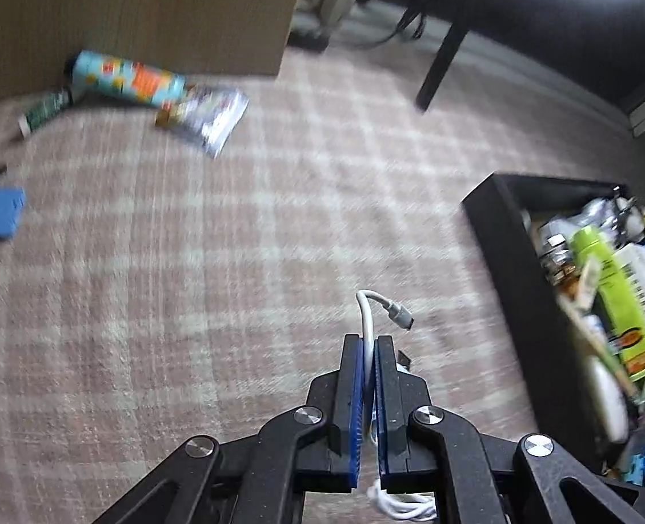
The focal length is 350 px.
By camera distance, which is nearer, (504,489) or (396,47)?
(504,489)

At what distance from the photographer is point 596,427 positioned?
0.564 feet

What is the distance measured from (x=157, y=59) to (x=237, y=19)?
69 mm

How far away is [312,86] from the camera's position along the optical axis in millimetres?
278

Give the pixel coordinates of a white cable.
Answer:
(365,318)

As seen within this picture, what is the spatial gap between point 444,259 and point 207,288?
0.165 metres

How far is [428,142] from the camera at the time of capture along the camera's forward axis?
292mm

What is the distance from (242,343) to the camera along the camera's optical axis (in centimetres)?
18.6

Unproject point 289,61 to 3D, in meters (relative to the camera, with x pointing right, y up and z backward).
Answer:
(-0.036, 0.182, -0.284)

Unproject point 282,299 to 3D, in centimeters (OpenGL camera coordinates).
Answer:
(-2.3, -2.1, -20.2)

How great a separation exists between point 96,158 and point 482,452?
0.260 meters

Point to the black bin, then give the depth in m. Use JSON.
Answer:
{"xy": [513, 266], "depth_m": 0.233}

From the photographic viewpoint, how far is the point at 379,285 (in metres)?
0.223

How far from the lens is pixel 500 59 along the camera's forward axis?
1.348 feet

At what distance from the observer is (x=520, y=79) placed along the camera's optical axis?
0.427 meters

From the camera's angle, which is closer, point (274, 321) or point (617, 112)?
point (274, 321)

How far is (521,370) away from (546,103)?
43.9cm

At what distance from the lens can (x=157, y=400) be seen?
16.1cm

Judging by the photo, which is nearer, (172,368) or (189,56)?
(172,368)
